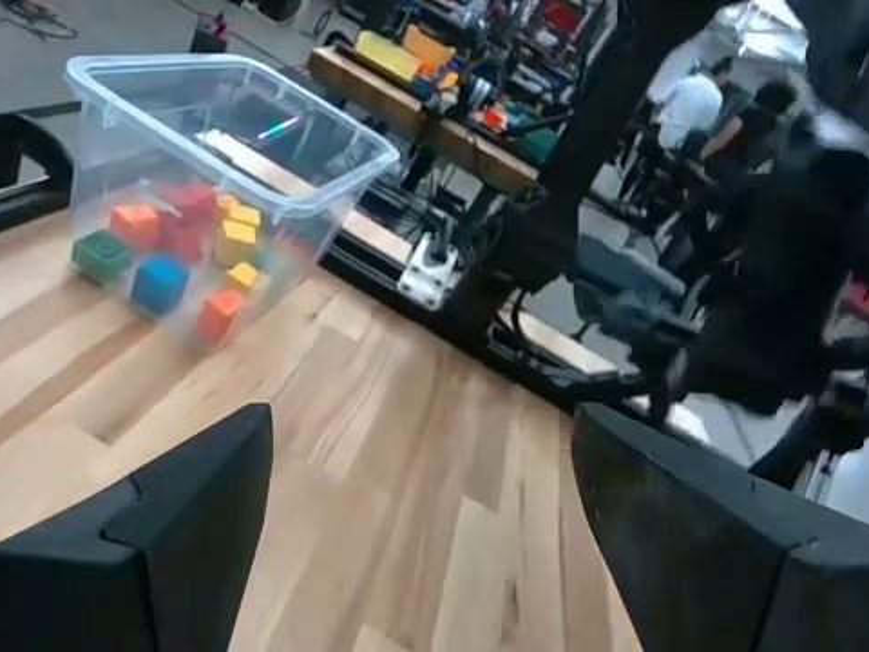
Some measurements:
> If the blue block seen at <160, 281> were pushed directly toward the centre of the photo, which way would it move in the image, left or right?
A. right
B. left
A. right
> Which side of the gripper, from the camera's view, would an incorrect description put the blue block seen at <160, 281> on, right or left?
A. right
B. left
A. right
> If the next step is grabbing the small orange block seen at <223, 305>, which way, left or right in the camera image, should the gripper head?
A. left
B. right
A. left
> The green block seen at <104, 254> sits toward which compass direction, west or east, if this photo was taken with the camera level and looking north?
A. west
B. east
A. west
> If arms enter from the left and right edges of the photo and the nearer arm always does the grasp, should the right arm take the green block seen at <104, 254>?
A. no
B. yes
A. no
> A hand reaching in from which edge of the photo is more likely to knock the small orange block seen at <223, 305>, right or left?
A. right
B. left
B. left
